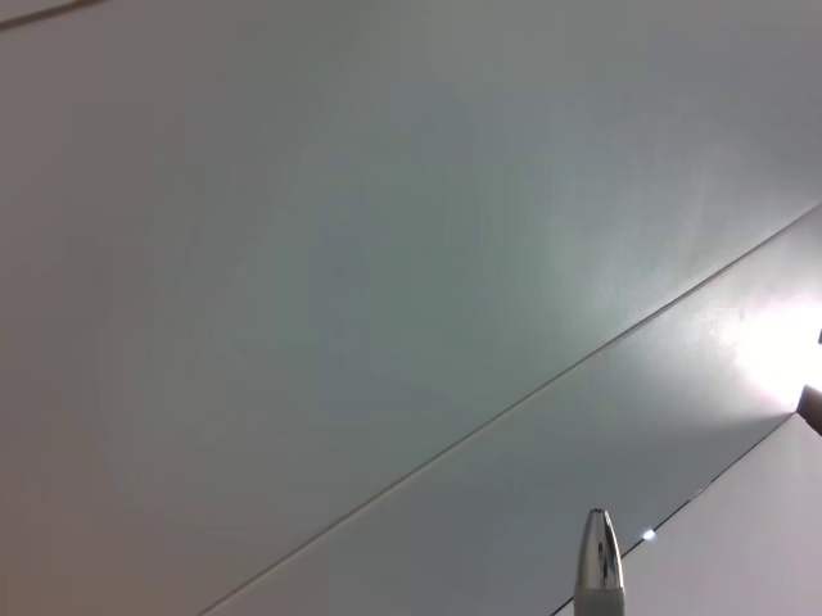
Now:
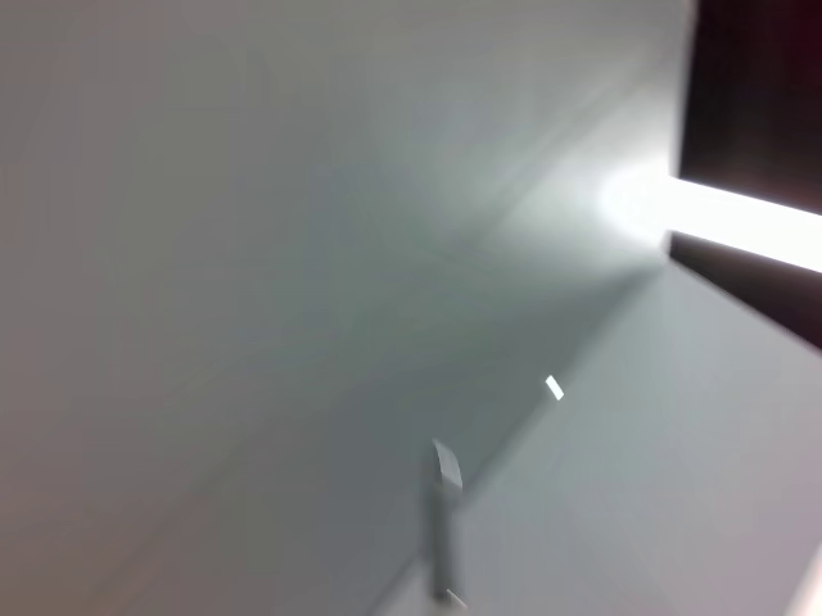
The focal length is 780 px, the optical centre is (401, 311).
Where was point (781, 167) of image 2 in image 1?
out of view
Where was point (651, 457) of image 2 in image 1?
out of view
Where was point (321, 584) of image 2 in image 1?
out of view
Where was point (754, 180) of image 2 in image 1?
out of view
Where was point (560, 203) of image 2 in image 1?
[703, 335]
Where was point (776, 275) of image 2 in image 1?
out of view
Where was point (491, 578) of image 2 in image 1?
out of view
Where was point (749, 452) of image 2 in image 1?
out of view
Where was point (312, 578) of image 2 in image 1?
out of view
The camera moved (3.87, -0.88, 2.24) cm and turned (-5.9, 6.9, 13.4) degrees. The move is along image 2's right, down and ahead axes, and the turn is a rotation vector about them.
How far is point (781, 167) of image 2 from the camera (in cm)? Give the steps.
Match in image 1: out of view, so can't triangulate
Depth: about 224.8 cm
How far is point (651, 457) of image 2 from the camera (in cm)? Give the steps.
Match in image 1: out of view, so can't triangulate
Depth: about 101.7 cm
